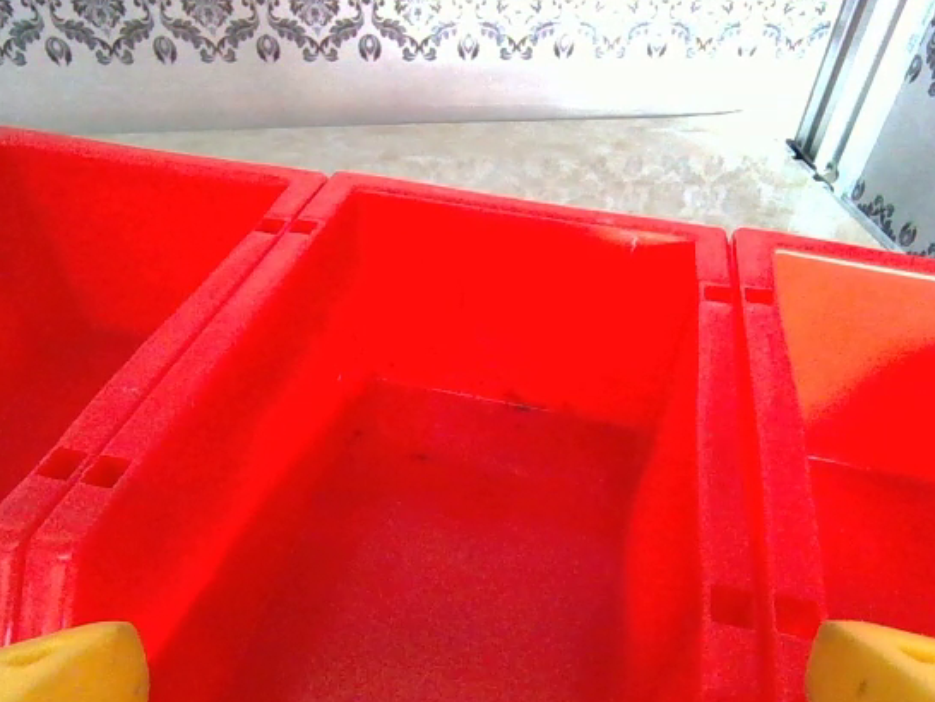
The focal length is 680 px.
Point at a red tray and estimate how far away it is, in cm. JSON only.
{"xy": [416, 533], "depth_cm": 20.8}
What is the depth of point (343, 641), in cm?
18.2
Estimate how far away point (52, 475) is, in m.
0.126
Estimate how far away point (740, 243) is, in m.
0.187
